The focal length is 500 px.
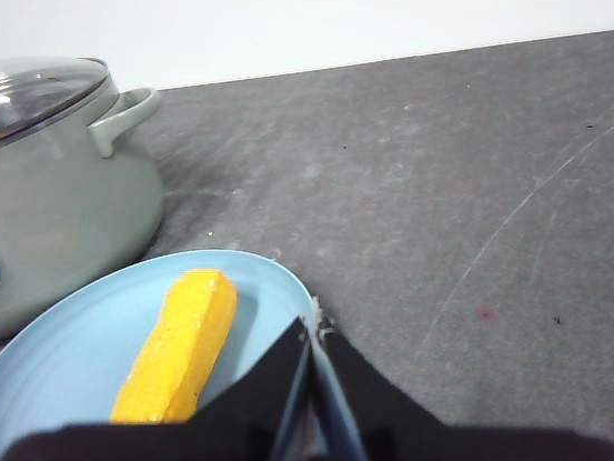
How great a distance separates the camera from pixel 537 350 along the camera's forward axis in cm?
26.0

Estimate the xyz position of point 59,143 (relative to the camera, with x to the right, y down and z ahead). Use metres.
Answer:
(-0.157, -0.055, 0.320)

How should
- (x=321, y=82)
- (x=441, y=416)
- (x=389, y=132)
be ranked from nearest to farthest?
1. (x=441, y=416)
2. (x=389, y=132)
3. (x=321, y=82)

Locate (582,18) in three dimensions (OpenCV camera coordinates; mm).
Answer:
(357, -276, 649)

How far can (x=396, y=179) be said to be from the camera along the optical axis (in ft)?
1.44

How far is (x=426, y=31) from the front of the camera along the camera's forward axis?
0.70 m

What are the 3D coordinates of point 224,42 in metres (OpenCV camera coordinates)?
(-0.127, -0.291, 0.779)

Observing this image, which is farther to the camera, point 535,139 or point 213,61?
point 213,61

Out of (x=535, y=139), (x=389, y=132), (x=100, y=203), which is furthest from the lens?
(x=389, y=132)

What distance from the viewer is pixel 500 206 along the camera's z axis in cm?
37.3

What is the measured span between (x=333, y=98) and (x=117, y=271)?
385 millimetres

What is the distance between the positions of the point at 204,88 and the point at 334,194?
1.516ft

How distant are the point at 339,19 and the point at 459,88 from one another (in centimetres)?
23.3

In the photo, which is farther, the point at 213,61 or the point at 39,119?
the point at 213,61

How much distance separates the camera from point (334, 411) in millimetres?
91

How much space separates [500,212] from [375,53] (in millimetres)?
449

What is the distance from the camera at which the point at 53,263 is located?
330mm

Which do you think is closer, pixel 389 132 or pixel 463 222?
pixel 463 222

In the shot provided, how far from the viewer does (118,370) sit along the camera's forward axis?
30.4 cm

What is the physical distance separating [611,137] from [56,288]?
44.8 cm

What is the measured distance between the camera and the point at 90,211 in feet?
1.13

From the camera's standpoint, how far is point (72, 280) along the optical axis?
0.34m

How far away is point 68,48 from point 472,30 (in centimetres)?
64.2
